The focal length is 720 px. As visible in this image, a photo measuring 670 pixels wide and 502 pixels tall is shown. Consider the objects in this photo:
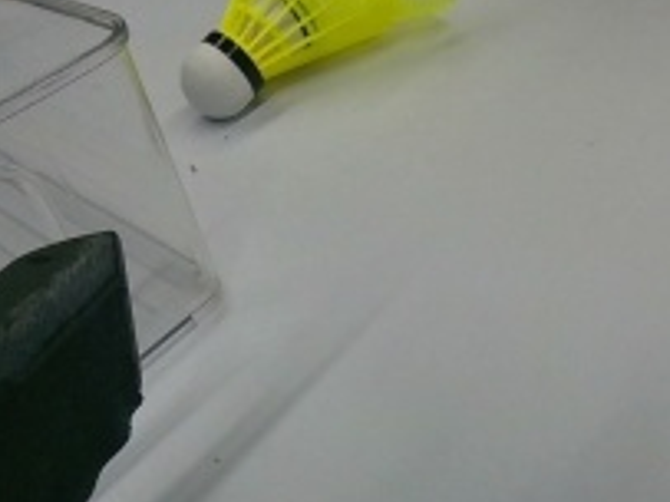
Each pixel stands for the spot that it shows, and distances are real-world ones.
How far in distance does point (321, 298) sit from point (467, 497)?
7.2 cm

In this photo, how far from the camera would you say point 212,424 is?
0.172 metres

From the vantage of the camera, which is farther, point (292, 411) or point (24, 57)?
point (24, 57)

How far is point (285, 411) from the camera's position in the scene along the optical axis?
171 millimetres

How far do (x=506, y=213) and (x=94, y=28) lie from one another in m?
0.119

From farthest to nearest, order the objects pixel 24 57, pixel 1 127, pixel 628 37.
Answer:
1. pixel 628 37
2. pixel 24 57
3. pixel 1 127

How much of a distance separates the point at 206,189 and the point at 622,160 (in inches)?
5.30

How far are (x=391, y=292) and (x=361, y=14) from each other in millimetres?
127

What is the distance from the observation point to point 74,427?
82 mm

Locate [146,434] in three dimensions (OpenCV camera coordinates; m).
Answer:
(-0.045, 0.044, 0.174)

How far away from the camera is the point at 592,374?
162 millimetres

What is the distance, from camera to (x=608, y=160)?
22.0 cm

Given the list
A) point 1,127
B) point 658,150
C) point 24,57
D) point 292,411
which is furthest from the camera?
point 658,150

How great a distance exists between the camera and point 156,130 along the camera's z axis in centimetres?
16.9

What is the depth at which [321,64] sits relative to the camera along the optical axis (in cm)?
29.7

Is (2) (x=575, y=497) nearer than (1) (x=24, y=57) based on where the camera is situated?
Yes

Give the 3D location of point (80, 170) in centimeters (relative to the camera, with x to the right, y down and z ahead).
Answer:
(-5.3, -1.7, 15.6)

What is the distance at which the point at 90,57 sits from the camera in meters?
0.146

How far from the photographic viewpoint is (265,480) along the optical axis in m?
0.158

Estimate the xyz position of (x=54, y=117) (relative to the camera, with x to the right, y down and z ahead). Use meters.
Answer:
(-0.054, -0.026, 0.145)

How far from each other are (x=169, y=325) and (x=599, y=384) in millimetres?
112

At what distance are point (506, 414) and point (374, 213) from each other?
8.3 centimetres

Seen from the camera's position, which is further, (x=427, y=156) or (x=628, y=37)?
(x=628, y=37)
